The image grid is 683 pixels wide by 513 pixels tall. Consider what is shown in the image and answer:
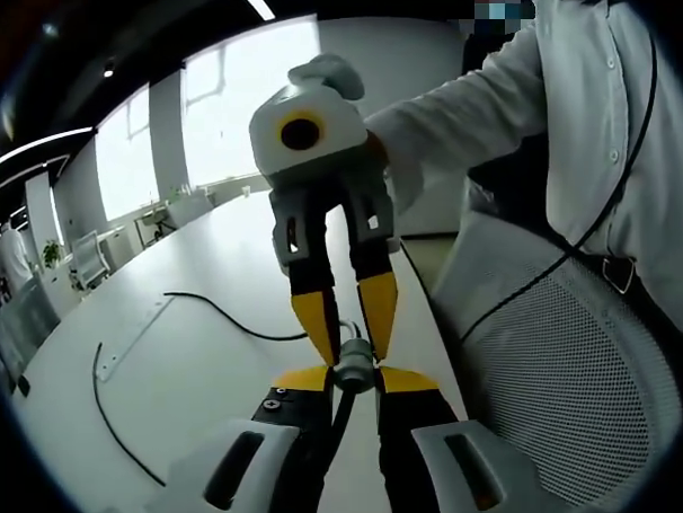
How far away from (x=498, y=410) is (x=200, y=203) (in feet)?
6.618

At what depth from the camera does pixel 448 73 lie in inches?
63.83

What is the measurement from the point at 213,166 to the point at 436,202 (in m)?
2.570

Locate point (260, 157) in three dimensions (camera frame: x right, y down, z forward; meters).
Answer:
(-0.053, -0.064, 0.139)

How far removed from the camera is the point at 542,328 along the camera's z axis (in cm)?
15.7

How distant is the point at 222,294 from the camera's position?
48.0cm

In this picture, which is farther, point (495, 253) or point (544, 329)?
point (495, 253)

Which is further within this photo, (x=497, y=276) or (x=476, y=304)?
(x=476, y=304)

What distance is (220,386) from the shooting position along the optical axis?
26.1cm

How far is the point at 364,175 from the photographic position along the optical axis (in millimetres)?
162

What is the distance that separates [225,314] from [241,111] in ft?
8.536

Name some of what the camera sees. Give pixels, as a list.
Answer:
- cable [338,422]

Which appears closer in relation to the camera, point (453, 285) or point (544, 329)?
point (544, 329)

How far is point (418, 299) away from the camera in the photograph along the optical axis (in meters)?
0.396

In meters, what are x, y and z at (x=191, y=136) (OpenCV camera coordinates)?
(-1.914, -1.499, 2.289)

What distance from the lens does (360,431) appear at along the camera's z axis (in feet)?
0.657

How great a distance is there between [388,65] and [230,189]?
213.9 centimetres

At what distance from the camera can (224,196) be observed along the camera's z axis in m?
2.520
